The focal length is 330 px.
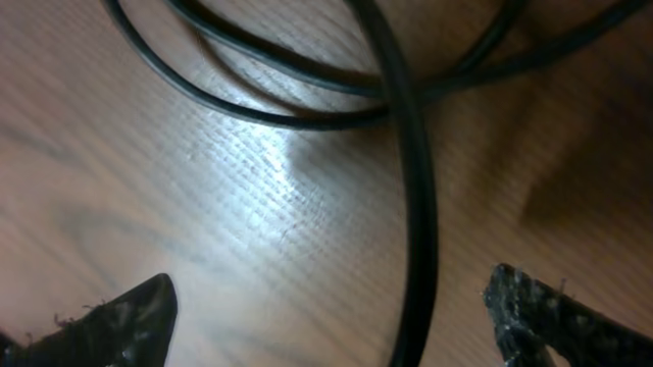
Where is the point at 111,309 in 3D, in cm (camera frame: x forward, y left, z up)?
(7.1, 4.6, -2.8)

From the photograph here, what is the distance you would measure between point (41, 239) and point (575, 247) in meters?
0.257

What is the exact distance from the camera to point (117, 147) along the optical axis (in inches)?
5.67

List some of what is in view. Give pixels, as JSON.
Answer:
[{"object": "black cables", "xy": [408, 184]}]

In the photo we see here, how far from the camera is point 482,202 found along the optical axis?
0.115 metres

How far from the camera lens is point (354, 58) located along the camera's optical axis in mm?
106

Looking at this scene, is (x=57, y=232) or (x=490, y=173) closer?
(x=490, y=173)

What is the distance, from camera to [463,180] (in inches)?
4.47

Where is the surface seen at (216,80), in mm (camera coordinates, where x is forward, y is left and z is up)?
(120, 39, 37)

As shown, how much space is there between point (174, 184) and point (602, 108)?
0.510 feet

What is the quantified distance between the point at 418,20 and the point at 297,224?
86mm

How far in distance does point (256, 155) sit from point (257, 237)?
39mm

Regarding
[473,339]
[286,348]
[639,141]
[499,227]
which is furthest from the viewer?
[286,348]

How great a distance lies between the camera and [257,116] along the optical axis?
12.1 cm

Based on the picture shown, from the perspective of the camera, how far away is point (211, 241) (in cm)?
15.4

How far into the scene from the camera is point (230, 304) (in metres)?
0.169

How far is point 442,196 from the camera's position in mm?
118
